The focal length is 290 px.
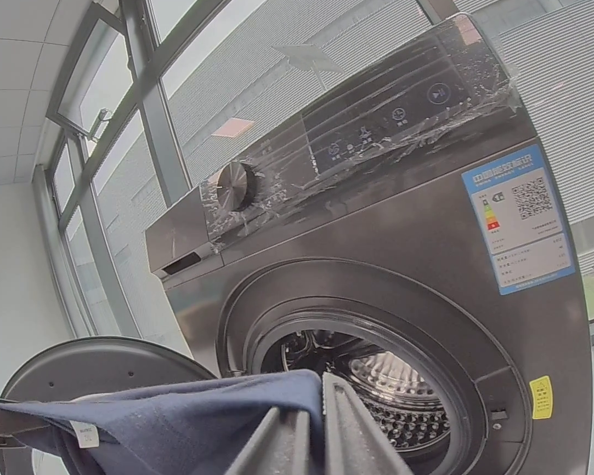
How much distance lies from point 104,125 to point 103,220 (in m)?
0.889

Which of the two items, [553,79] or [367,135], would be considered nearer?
[367,135]

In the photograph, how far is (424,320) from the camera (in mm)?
257

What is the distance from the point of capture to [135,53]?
1.515 metres

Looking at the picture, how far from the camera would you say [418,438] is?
40.4 centimetres

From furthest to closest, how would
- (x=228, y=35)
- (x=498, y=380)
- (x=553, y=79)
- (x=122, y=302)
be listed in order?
1. (x=122, y=302)
2. (x=228, y=35)
3. (x=553, y=79)
4. (x=498, y=380)

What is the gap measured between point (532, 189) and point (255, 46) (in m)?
1.377

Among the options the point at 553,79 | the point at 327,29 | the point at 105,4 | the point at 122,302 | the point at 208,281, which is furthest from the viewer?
the point at 122,302

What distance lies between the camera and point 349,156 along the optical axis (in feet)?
0.813

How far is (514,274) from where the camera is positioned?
0.197 metres

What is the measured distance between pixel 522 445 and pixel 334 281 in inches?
11.16

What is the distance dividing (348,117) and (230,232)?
0.202 metres

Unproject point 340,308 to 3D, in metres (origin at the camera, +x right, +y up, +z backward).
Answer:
(0.048, -0.080, -0.313)

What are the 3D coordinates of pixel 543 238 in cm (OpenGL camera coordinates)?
(19.3, -0.2, -17.9)

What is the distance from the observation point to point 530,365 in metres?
0.199

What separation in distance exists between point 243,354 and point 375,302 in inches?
9.83

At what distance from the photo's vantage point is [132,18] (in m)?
1.531

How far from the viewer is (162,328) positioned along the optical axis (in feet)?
6.921

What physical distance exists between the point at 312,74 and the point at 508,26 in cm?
75.5

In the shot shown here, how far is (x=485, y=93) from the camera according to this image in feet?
0.570

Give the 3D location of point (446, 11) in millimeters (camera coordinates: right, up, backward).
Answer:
(439, 673, -633)

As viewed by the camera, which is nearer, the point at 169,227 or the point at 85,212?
the point at 169,227

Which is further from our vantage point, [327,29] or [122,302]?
[122,302]
